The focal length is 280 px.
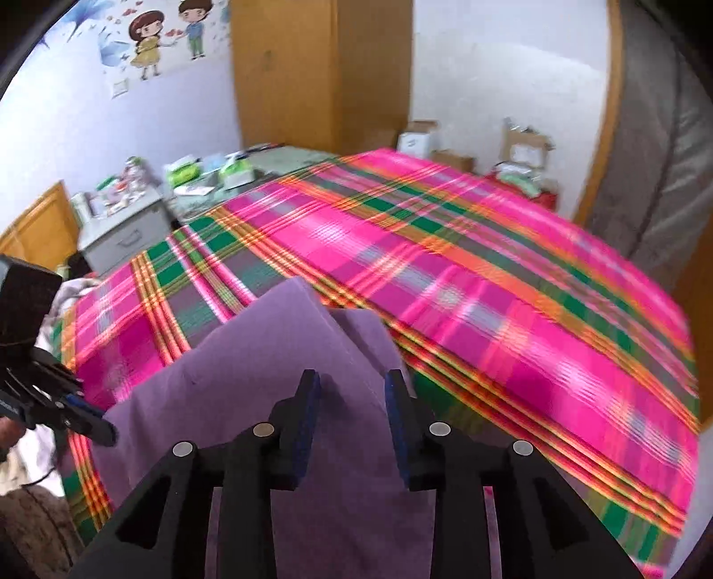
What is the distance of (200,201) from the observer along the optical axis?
0.708 m

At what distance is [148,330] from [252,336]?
158 millimetres

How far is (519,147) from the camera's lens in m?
0.849

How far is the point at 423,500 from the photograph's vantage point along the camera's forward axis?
99 mm

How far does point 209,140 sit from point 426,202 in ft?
4.869

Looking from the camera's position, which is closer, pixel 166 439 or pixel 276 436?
pixel 276 436

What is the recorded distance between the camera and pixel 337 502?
0.331 feet

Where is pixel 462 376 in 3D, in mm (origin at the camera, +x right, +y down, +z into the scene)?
(78, 53, 186)

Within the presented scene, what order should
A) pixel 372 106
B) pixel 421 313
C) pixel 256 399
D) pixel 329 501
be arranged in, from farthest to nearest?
pixel 372 106 → pixel 421 313 → pixel 256 399 → pixel 329 501

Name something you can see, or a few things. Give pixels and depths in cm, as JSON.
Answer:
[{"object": "plaid-covered bed", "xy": [513, 285], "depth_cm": 25.3}, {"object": "wooden wardrobe", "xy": [321, 71], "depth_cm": 76.6}]

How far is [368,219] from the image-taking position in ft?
1.103

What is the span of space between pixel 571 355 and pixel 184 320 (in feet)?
1.184

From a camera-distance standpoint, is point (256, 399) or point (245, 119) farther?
point (245, 119)

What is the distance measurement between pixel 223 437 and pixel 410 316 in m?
0.168

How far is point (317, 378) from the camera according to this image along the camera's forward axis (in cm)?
11.7

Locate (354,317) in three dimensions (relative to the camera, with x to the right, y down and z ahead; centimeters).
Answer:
(-0.1, 0.9, 18.4)

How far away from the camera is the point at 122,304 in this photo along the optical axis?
0.239 meters

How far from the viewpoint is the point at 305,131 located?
101.0 cm
